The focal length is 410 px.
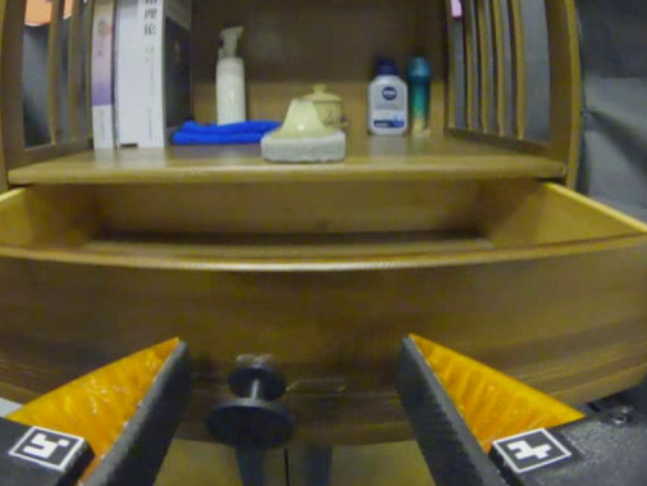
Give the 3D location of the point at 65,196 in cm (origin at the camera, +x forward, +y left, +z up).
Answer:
(39.0, 28.4, 4.9)

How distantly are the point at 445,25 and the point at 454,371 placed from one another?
0.646 metres

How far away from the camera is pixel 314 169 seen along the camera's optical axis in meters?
0.320

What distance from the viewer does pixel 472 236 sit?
46.7 cm

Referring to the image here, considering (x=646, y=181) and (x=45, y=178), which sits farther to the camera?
(x=646, y=181)

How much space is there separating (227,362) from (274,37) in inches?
23.89

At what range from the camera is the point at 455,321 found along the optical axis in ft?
0.509

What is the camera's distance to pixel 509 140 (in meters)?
0.440

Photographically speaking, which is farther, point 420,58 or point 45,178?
point 420,58

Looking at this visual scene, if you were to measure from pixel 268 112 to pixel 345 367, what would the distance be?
1.875ft

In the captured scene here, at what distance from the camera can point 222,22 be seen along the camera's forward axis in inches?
22.24

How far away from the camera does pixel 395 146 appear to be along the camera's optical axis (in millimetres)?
468

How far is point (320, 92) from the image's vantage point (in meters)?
0.577

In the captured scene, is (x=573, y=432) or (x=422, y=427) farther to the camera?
(x=422, y=427)

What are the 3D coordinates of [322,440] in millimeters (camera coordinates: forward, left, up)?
(174, -1, -108)

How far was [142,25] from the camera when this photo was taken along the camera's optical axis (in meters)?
0.418

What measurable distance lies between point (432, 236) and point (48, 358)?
0.411m
